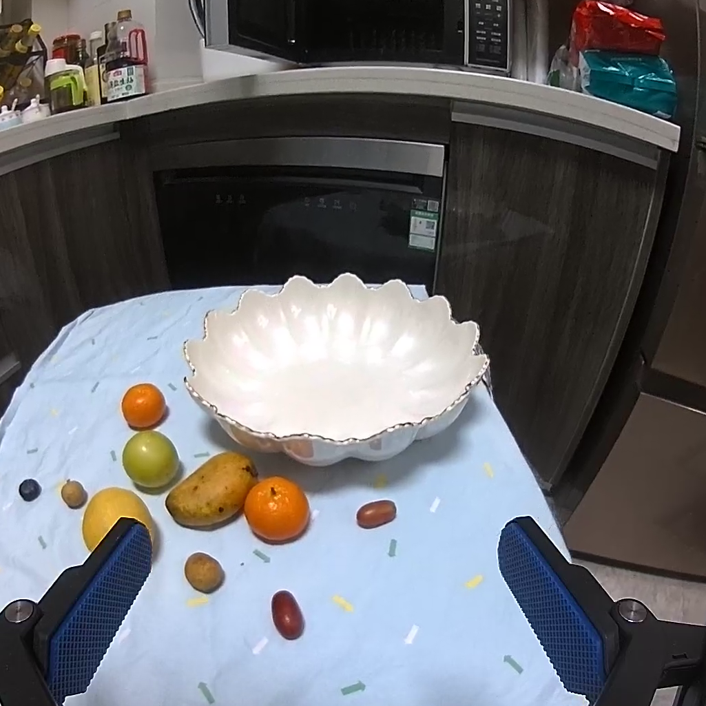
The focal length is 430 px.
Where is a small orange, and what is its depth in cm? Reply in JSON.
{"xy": [277, 511], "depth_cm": 28.7}
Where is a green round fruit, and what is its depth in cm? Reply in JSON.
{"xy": [151, 461], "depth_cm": 32.0}
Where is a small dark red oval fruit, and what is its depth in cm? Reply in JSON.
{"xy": [285, 610], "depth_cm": 24.3}
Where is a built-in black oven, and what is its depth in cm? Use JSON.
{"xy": [266, 209], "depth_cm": 70.6}
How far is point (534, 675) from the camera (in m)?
0.201
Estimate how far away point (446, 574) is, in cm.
27.2
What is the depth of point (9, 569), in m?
0.257
